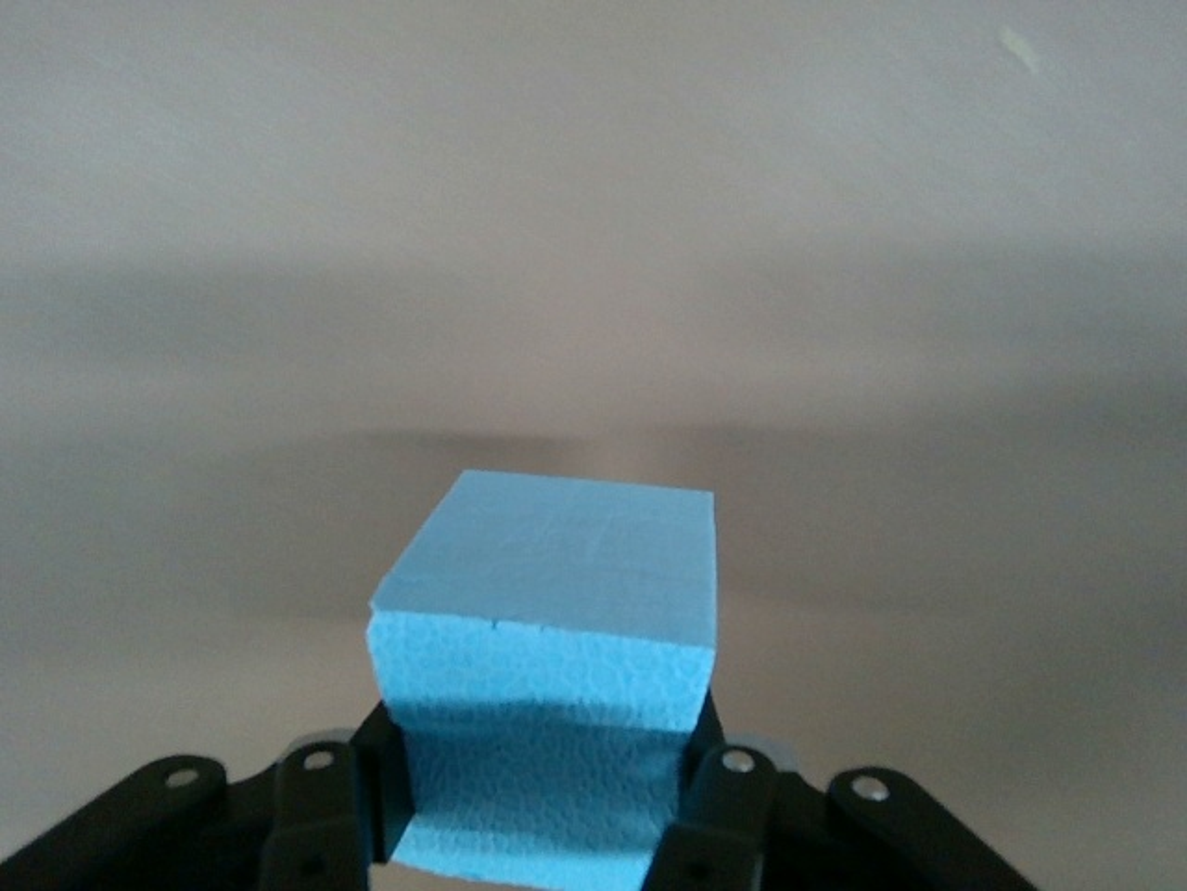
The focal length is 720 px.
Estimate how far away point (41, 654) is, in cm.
26.6
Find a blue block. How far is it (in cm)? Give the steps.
Position in the image: (542, 635)
Opposite edges: (376, 667), (703, 696)
Span in pixels = √((703 - 376)² + (696 - 667)²) = 328 px
Physical span ≈ 5.6 cm
Distance from the camera = focal length · physical span / span in pixels = 720 · 5.6 / 328 = 12.3 cm
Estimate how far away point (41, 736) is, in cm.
27.8
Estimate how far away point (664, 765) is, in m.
0.13
